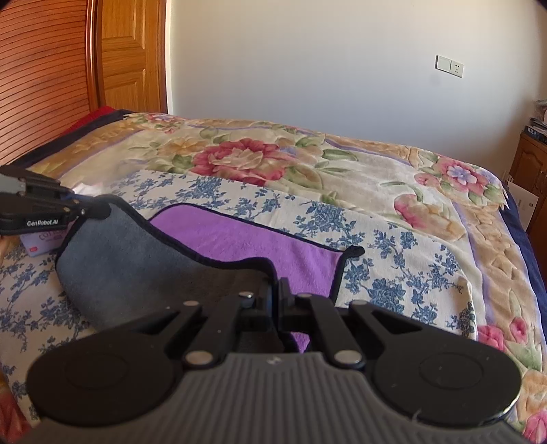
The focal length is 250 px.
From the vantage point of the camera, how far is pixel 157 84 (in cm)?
154.6

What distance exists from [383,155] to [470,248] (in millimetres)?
382

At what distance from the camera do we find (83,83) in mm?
654

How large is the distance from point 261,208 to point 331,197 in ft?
0.426

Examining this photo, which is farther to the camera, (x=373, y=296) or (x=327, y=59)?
(x=327, y=59)

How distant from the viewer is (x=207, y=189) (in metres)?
0.444

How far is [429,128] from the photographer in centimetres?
118.9

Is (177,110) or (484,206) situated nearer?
(484,206)

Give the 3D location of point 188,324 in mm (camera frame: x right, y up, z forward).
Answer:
(-27, -32, 72)

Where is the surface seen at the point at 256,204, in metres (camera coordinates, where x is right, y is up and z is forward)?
(-0.029, 0.031, 0.409)

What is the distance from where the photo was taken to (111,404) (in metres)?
0.034

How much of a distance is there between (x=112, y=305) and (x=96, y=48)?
1.020m

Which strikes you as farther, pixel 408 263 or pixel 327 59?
pixel 327 59

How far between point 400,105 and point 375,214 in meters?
1.157

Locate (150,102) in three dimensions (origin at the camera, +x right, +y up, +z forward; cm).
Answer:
(-92.0, 89.3, 155.0)

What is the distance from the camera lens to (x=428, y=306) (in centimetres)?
24.7

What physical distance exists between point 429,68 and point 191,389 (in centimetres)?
157.1

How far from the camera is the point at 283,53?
4.200 ft

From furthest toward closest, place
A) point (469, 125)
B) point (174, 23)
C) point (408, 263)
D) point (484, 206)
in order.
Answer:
1. point (174, 23)
2. point (469, 125)
3. point (484, 206)
4. point (408, 263)

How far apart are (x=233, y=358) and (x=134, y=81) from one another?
6.185 feet

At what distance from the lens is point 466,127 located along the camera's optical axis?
107.4 cm

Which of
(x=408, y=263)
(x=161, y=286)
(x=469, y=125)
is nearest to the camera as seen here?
(x=161, y=286)

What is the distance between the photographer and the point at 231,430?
34mm
